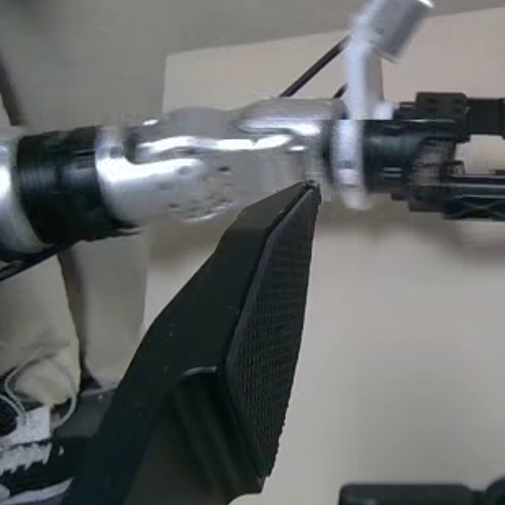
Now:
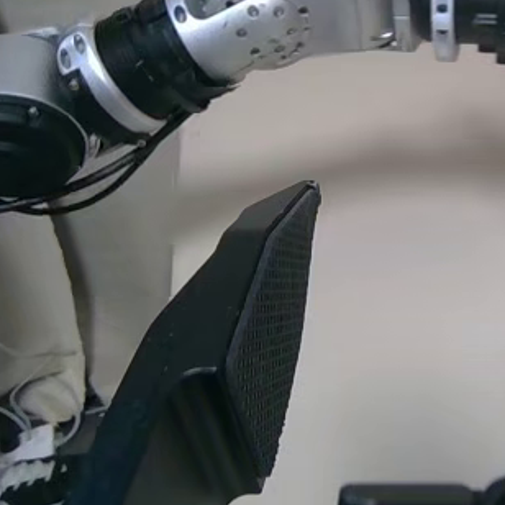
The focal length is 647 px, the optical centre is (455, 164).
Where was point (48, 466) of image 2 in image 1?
[45, 449]
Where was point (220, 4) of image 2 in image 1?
moved
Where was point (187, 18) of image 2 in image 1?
moved
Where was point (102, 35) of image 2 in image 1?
moved
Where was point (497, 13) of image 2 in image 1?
moved
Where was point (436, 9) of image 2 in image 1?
moved
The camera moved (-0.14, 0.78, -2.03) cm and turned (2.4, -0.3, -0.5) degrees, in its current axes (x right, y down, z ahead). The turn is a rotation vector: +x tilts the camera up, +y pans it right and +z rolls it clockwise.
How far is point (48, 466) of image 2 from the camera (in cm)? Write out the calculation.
Match in image 1: (45, 449)
Lens distortion: too large to triangulate
Depth ≈ 100.9 cm
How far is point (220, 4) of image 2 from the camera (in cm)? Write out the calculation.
Match in image 1: it moved, so can't triangulate
Depth ≈ 29.8 cm
